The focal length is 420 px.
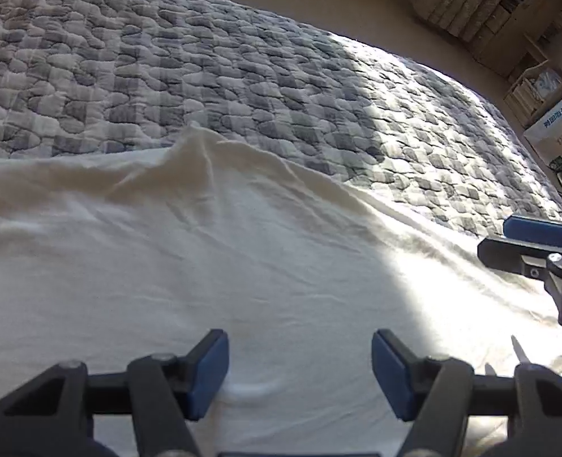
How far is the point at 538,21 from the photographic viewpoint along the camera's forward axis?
191.4 centimetres

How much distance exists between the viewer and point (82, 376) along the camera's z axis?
0.285 feet

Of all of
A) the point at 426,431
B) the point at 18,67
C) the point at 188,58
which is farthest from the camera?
the point at 188,58

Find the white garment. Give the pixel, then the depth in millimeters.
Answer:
[89, 269], 167 millimeters

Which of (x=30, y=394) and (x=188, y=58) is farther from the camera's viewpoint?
(x=188, y=58)

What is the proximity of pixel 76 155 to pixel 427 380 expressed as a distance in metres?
0.203

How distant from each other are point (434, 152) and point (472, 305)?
15.8cm

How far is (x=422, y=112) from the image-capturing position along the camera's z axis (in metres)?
0.391

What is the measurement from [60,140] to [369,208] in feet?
0.608

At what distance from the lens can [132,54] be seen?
0.279 m

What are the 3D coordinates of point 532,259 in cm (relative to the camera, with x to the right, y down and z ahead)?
(13.3, 1.6, 19.5)

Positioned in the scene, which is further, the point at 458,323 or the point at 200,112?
the point at 200,112

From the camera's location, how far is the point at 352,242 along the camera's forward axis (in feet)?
0.767

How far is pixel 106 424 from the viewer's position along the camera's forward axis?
0.130 meters

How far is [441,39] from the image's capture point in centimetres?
209.7

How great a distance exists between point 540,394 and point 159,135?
0.228 metres

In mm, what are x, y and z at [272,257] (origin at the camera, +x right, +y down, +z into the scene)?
(-4, 14, 207)

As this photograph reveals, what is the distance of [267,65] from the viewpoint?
0.333 metres
